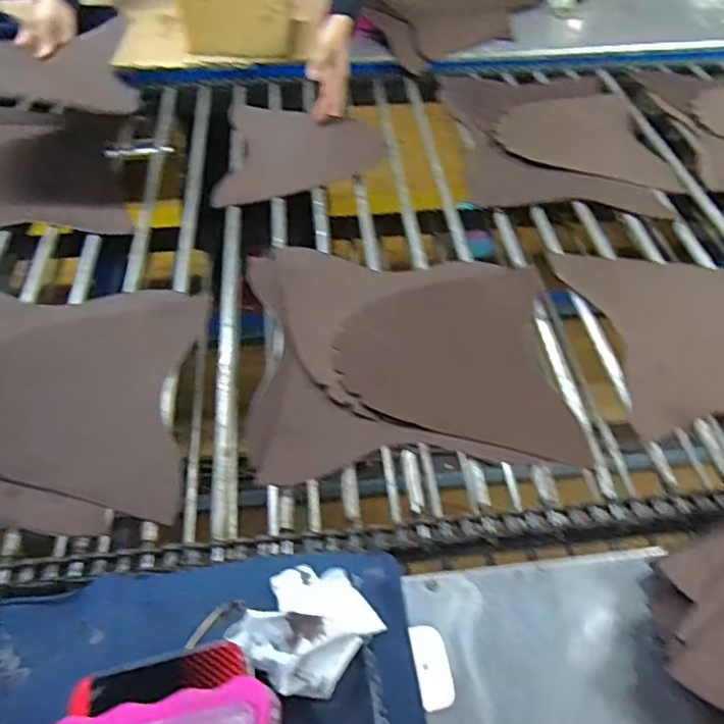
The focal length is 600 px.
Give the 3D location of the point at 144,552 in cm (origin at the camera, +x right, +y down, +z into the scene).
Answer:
(-18.1, 15.8, 49.7)

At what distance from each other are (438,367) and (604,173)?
430 millimetres

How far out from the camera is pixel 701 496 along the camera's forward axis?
0.53 m

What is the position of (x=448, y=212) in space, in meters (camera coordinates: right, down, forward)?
(0.112, -0.194, 0.780)

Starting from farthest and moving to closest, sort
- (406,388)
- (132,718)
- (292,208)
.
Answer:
(292,208) > (406,388) > (132,718)

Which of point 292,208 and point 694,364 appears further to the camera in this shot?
point 292,208

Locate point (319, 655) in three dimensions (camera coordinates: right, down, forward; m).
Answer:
(-0.029, 0.199, 0.407)

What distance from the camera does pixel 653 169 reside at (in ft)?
2.75

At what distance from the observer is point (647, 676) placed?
42.3cm

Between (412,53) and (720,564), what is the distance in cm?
93.5

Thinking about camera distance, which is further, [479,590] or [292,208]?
[292,208]

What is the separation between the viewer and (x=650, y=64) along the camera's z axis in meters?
1.08

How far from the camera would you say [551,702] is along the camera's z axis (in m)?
0.42

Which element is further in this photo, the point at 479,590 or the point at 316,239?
the point at 316,239

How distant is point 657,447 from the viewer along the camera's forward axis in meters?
0.56

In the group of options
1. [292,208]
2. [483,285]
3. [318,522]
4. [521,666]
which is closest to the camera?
[521,666]

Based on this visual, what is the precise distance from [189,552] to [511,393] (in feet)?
1.13

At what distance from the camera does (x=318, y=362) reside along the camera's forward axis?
0.60m

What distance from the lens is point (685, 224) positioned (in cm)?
78.1

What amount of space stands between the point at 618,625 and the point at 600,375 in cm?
26.0

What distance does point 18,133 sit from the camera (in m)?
0.91

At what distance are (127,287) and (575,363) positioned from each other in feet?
1.68

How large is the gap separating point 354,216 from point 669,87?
2.041 feet
